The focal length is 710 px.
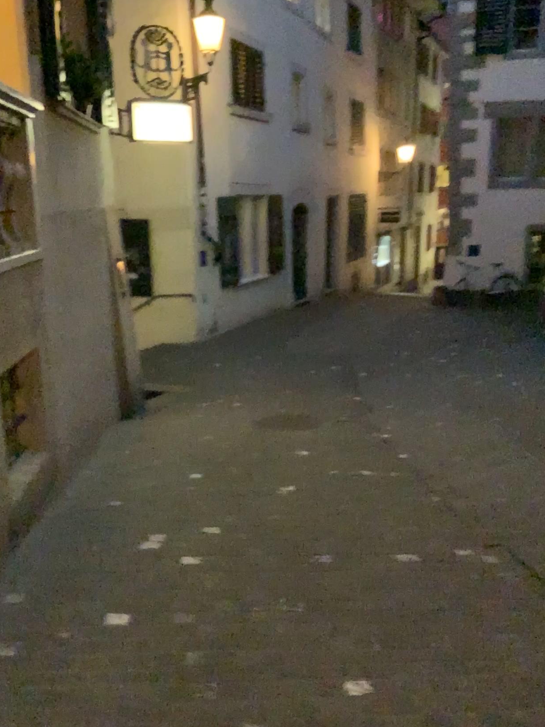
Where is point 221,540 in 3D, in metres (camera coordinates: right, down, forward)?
(-0.27, 0.94, 3.79)

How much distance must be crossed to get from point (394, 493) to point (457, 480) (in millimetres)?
551

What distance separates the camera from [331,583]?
3285mm

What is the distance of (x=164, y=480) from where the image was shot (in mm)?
4815

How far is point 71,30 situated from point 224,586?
3.67 m

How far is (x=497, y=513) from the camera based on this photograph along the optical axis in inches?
169

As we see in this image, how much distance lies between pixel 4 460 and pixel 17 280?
39.6 inches

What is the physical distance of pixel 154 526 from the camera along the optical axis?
3974 millimetres

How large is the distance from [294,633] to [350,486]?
200 cm

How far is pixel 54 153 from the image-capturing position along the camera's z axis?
4.78 m

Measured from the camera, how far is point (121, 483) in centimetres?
474

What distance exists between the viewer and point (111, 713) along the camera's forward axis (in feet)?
7.50

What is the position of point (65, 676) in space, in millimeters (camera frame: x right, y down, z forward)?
(-727, 1096, 2474)

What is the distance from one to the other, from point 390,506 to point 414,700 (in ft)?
6.65

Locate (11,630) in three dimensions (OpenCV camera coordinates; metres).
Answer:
(-1.03, 1.05, 2.78)

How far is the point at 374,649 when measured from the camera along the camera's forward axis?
270 centimetres

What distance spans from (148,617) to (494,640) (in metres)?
1.39

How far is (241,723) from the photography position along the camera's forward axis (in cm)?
224
